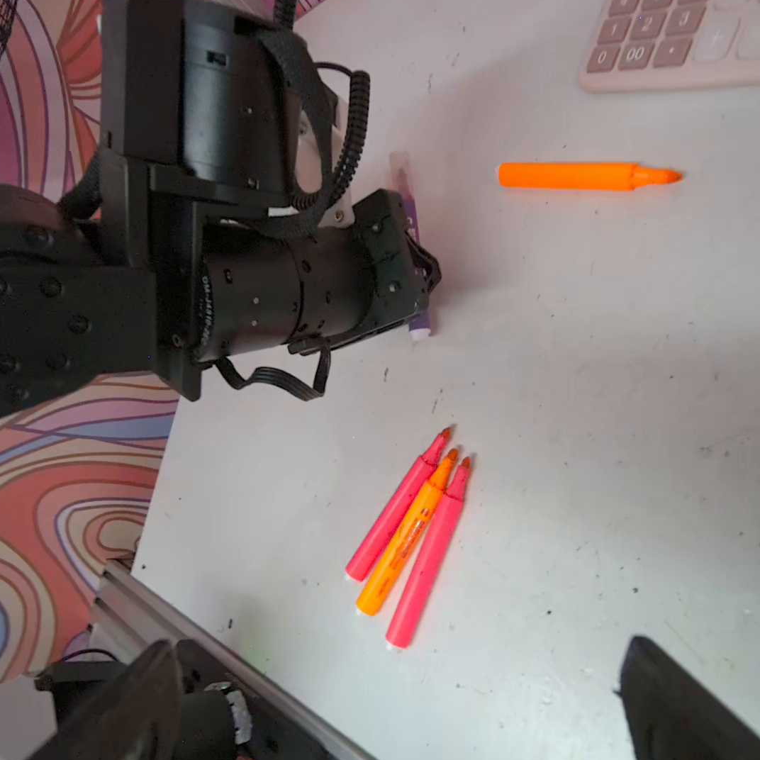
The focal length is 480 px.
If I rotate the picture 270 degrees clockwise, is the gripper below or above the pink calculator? below
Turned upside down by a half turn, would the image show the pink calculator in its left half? yes
